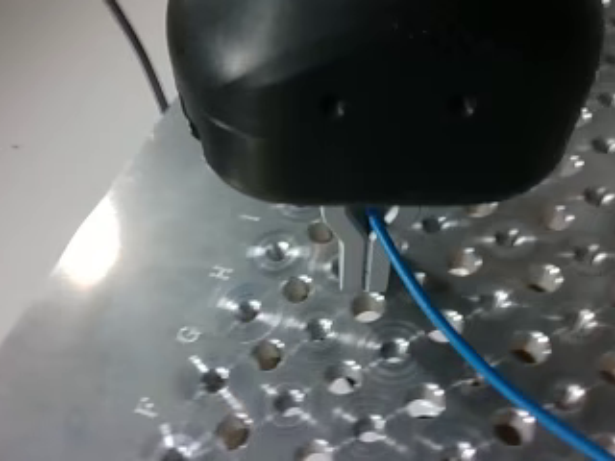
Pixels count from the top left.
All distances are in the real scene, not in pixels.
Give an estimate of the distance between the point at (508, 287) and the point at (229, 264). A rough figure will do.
Around 76 millimetres
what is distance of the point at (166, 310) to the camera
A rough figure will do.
Around 159 millimetres
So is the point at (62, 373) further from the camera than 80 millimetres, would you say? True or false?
True
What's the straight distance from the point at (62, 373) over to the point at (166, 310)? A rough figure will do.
Around 30 millimetres
